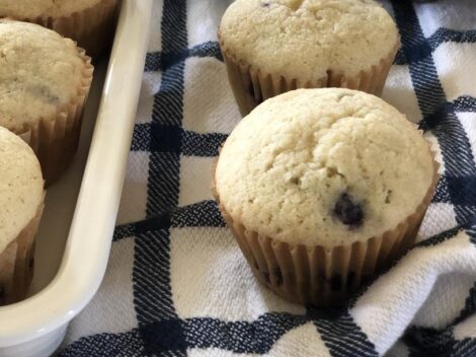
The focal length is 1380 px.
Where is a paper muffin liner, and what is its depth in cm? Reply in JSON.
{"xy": [324, 263], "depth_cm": 43.7}
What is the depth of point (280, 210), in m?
0.43
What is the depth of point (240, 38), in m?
0.52
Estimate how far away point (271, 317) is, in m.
0.45
